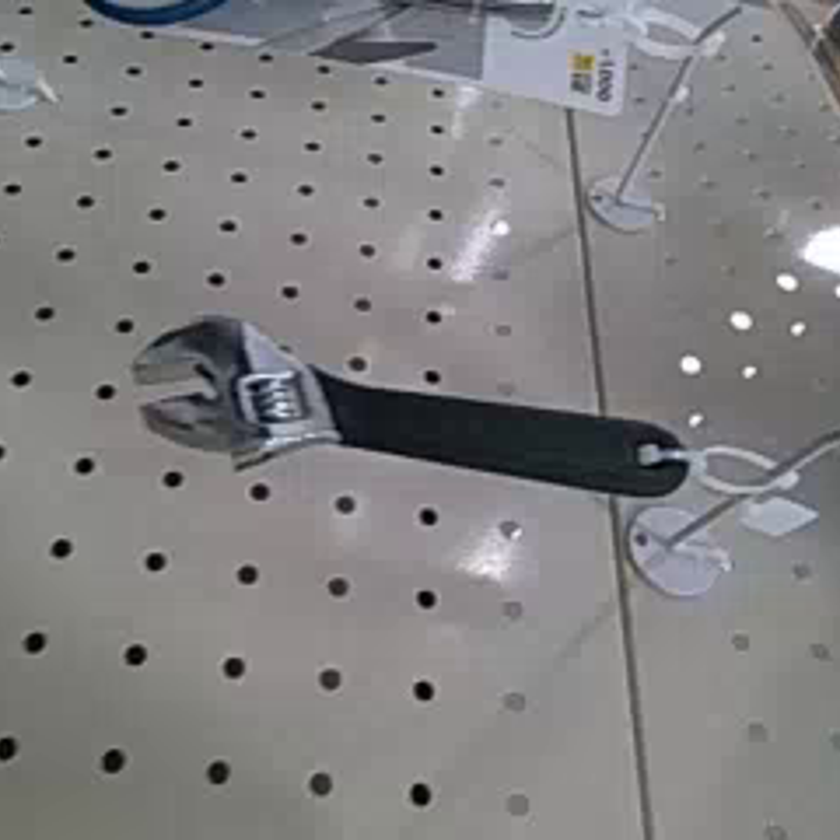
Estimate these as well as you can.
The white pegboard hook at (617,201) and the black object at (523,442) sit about 0.208 m from each other.
